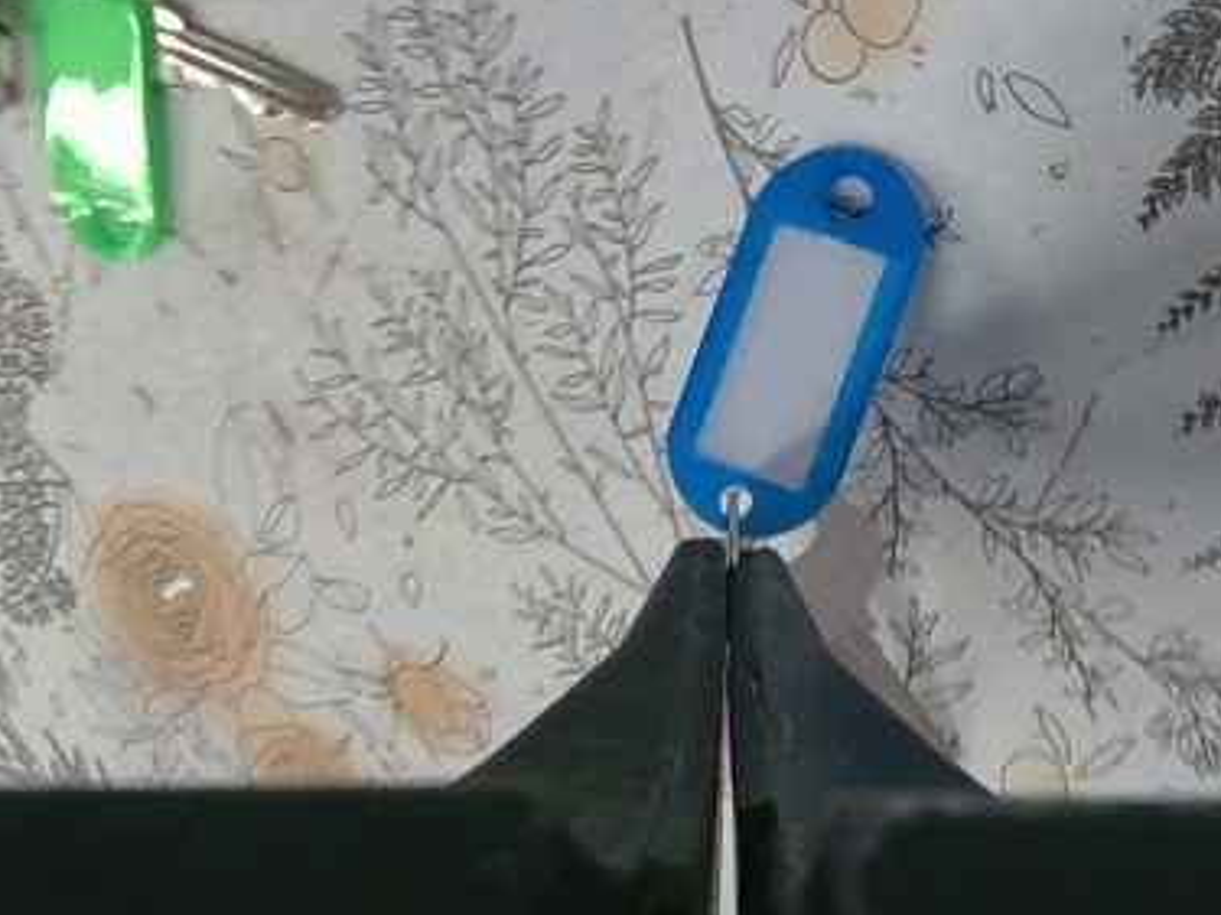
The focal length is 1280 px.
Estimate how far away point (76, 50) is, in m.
0.190
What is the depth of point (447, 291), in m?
0.185
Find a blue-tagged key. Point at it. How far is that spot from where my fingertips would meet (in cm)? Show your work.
Where the fingertips would meet: pixel (731, 574), depth: about 14.9 cm
Blue-tagged key: pixel (779, 392), depth: about 15.4 cm
Ahead = object depth - fingertip depth = 15.4 - 14.9 = 0.5 cm
Right of the fingertips: about 0.6 cm
Down from the fingertips: about -2.1 cm
Total distance = sqrt(ahead^2 + right^2 + down^2) = sqrt(0.5^2 + 0.6^2 + (-2.1)^2) = 2.2 cm
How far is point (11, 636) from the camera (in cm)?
24.9
